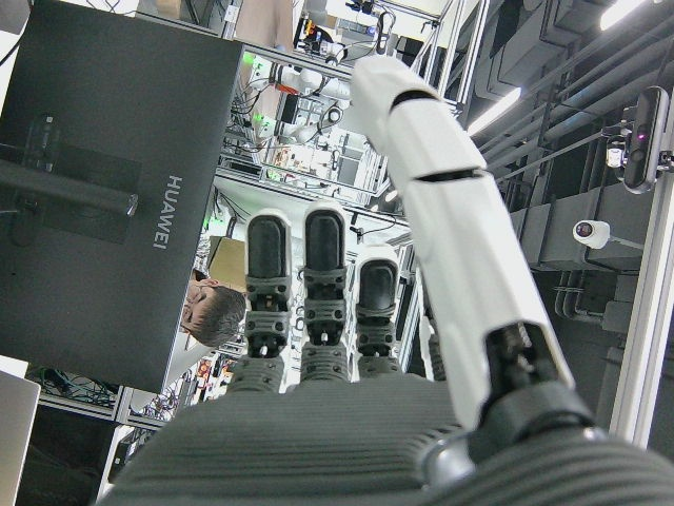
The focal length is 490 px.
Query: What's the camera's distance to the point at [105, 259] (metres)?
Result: 0.695 meters
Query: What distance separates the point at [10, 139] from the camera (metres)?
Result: 0.690 meters
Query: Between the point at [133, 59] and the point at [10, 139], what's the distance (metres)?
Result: 0.209 meters
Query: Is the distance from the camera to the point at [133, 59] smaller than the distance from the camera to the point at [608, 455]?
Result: Nope
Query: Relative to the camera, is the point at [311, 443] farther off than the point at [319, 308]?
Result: Nope
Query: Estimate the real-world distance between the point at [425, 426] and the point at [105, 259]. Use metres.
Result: 0.697 meters
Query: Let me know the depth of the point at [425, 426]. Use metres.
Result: 0.091 meters
